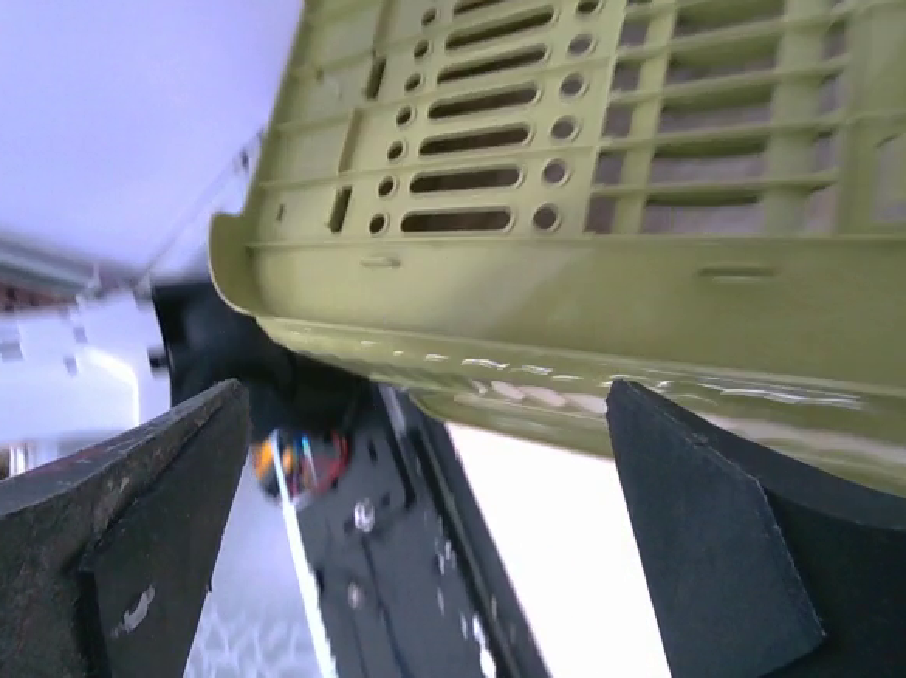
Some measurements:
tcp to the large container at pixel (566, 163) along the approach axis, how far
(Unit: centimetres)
about 8 centimetres
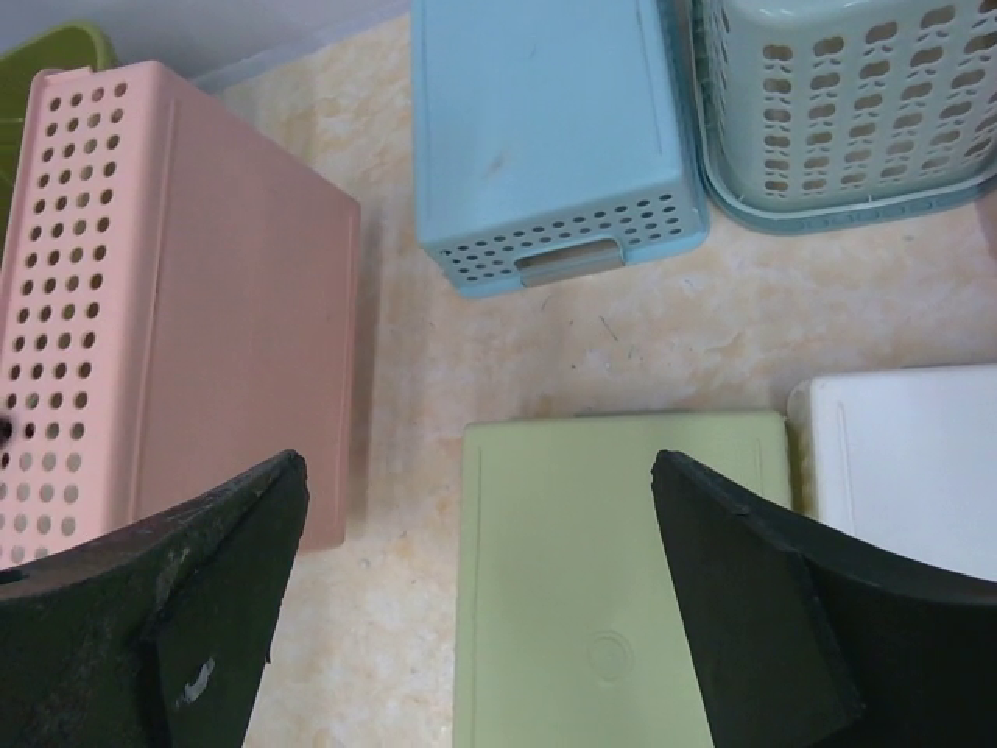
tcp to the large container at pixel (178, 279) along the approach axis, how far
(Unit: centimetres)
about 16 centimetres
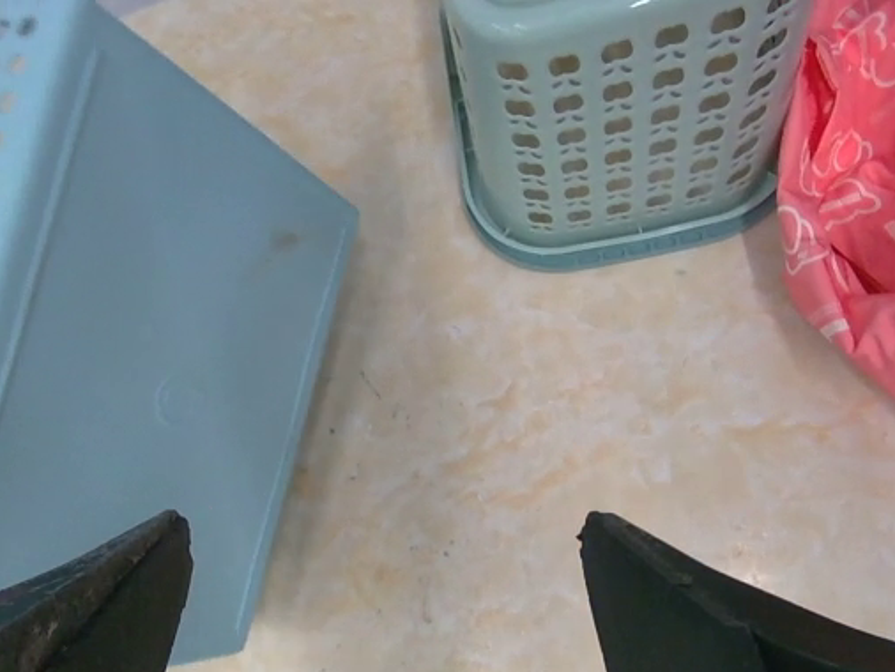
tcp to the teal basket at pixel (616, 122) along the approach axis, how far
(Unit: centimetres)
about 24 centimetres
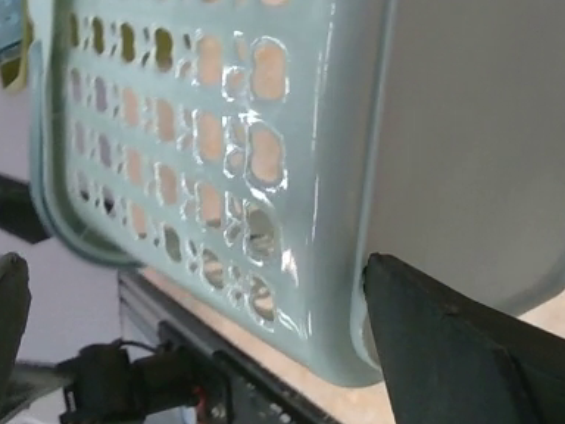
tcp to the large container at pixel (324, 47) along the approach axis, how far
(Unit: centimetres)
about 2 centimetres
